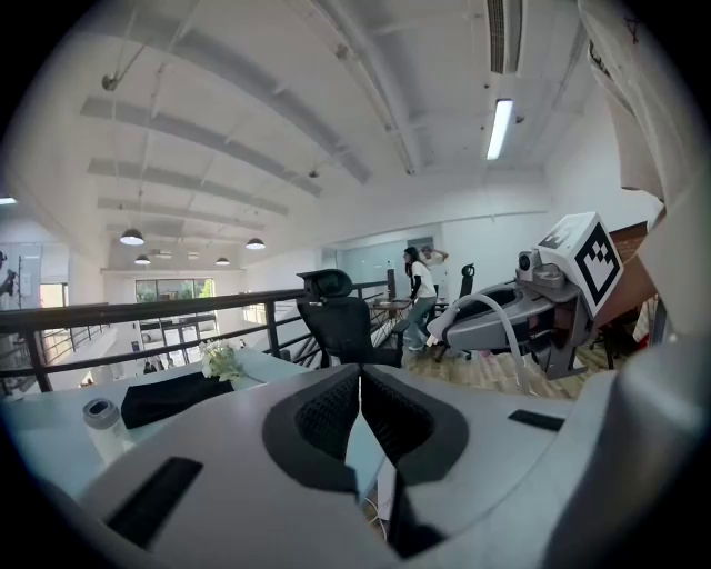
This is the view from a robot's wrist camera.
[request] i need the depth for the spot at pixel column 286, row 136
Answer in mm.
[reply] 2373 millimeters
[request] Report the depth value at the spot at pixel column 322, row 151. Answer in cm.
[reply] 291 centimeters
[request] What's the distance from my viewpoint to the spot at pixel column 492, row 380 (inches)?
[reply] 49 inches
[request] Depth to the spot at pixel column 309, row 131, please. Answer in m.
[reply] 2.18 meters
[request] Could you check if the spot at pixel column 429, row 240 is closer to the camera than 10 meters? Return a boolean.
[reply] true
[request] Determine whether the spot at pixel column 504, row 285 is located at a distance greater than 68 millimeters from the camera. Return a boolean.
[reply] true
